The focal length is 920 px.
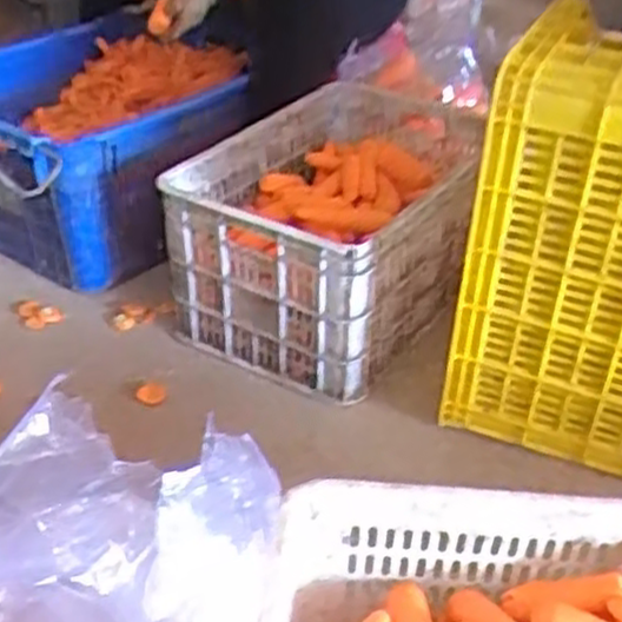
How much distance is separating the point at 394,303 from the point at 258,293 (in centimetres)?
19.8

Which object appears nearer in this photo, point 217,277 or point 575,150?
point 575,150

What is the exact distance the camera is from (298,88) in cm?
159.8

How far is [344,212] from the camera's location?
1445 millimetres

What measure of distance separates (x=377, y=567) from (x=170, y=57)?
1.133 metres

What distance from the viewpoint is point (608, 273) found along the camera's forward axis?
1.091 metres

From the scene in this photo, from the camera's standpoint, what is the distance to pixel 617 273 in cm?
108.8

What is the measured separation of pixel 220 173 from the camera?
4.694ft

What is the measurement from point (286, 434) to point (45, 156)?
561 millimetres

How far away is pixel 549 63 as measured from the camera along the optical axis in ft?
3.405

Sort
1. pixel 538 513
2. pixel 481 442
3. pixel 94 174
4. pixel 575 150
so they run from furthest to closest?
pixel 94 174, pixel 481 442, pixel 575 150, pixel 538 513

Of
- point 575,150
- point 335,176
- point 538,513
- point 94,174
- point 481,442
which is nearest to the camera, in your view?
point 538,513

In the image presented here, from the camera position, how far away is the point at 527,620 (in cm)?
82.4

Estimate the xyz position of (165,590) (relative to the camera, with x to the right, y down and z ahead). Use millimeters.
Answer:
(-104, 199, 644)

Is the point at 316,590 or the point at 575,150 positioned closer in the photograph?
the point at 316,590

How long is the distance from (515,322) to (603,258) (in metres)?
0.144

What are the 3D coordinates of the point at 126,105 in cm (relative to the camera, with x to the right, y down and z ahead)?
(-35.2, -39.1, 181.4)

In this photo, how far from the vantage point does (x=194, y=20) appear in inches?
63.41

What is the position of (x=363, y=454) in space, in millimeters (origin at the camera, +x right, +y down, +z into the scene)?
(75, 205, 1309)

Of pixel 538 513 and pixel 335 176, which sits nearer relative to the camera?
pixel 538 513

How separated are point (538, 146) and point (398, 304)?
1.259 ft

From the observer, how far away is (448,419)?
1.292 meters

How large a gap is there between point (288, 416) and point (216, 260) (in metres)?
0.252
